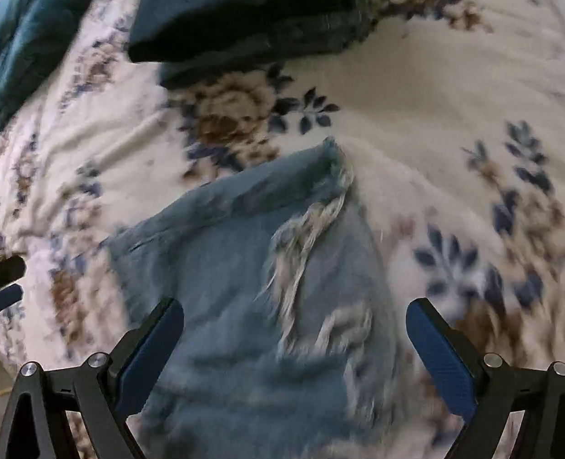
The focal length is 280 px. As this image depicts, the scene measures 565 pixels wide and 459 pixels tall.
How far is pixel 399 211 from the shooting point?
0.228 meters

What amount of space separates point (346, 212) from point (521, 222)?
6.81 inches

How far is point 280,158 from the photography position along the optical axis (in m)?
0.254

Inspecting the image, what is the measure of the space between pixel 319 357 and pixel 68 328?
0.398 meters

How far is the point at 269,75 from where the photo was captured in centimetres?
26.6

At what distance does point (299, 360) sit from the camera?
229mm

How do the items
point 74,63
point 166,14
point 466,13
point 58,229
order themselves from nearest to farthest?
point 166,14, point 466,13, point 58,229, point 74,63

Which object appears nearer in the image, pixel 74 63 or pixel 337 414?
pixel 337 414

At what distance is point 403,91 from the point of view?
231 millimetres

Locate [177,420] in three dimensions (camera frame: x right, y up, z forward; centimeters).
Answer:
(-12.4, -22.1, 25.5)

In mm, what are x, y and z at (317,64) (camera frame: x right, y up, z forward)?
(35, 170, 253)

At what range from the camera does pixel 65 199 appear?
344mm

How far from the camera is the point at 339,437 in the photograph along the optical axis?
21.1cm

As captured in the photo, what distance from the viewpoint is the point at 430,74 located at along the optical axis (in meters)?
0.223

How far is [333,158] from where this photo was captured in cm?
24.1

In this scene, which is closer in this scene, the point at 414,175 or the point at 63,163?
the point at 414,175

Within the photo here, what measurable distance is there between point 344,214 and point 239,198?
97mm

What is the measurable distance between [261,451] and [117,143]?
0.409 metres

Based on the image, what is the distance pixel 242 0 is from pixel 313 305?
0.266 meters

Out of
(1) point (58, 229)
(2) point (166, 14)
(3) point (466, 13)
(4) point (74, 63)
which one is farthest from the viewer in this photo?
(4) point (74, 63)

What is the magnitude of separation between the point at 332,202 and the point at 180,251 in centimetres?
15.9

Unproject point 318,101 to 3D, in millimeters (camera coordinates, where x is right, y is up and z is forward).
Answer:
(34, 124, 253)
